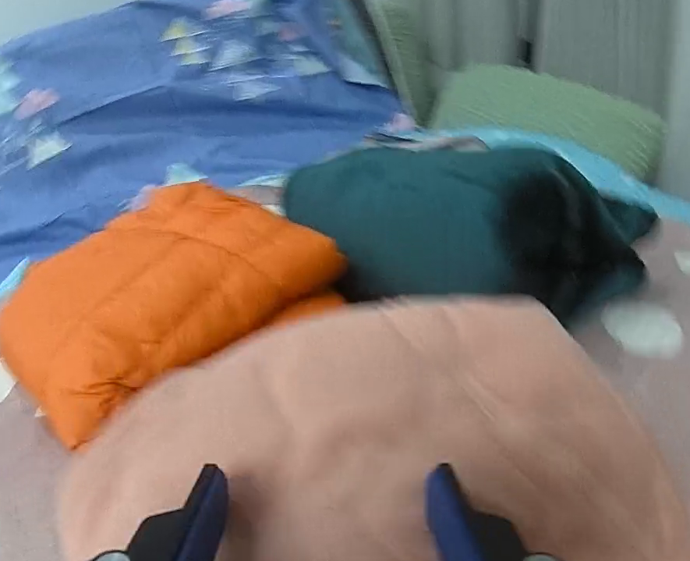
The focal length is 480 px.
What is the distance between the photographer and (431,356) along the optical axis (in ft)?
0.524

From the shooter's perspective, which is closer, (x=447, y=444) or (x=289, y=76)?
(x=447, y=444)

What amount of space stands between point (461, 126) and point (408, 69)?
0.853 feet

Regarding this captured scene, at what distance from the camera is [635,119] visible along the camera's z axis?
0.764 metres

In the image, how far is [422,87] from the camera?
1.227m

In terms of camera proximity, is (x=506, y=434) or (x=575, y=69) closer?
(x=506, y=434)

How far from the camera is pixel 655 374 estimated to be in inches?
10.84

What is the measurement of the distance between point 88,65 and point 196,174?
0.336 m

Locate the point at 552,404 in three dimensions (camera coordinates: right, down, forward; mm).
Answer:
(67, 38, 141)

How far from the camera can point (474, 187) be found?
296mm

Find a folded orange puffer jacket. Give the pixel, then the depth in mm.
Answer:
(159, 301), 280 mm

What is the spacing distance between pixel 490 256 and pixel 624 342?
135 millimetres

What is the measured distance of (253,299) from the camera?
0.997 ft

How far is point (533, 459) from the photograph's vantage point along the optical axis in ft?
0.405

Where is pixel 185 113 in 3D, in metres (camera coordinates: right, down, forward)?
(-0.315, -0.347, 0.894)

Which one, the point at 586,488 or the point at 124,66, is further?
the point at 124,66

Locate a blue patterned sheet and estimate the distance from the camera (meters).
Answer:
(74,122), 0.792 meters

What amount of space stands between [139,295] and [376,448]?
21.1 cm

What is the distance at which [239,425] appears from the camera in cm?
13.6
